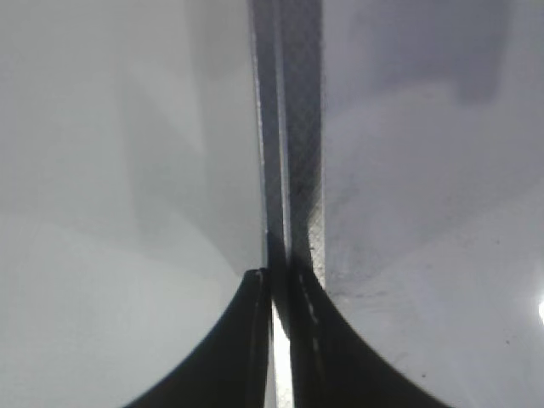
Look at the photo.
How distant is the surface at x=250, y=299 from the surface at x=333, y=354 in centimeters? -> 2.6 cm
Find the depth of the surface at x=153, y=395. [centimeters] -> 6.4 cm
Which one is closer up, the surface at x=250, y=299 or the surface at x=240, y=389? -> The surface at x=240, y=389
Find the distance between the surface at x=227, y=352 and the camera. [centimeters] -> 7.6 cm
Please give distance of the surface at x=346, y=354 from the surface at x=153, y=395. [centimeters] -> 3.4 cm
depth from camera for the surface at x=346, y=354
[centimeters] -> 7.7 cm
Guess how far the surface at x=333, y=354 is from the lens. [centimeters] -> 7.6 cm
